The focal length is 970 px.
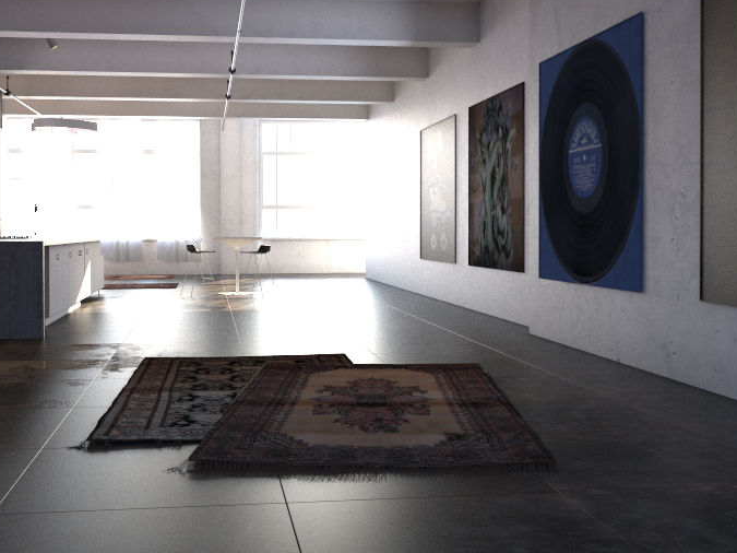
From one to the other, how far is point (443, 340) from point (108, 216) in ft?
49.7

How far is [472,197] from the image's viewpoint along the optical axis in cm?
1283

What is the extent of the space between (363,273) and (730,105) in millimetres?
17566

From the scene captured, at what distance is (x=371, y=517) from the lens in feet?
11.8

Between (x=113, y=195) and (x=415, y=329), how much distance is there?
46.7 feet

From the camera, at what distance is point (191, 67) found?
14.7 metres

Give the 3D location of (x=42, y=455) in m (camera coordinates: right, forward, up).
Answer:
(-1.54, 4.55, -0.84)

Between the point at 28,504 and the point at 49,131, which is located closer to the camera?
the point at 28,504

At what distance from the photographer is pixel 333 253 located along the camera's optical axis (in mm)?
23899

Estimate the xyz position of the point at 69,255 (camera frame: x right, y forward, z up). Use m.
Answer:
(-3.76, 12.03, 0.27)

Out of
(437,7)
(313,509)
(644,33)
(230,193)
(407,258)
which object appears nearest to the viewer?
(313,509)

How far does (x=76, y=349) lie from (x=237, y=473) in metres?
4.83

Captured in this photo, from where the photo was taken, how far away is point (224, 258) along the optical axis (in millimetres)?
23160

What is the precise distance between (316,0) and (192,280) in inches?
378

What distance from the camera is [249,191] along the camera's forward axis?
23310 mm

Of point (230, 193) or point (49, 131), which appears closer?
point (49, 131)

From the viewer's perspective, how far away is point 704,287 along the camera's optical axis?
6.44 m

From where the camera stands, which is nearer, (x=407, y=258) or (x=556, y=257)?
(x=556, y=257)

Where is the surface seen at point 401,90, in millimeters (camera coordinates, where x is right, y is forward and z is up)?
(589, 17417, 3371)

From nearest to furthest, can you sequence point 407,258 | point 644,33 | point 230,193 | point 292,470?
1. point 292,470
2. point 644,33
3. point 407,258
4. point 230,193

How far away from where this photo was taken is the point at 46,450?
464cm

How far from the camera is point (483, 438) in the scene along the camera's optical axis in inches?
189

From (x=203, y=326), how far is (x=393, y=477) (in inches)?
267
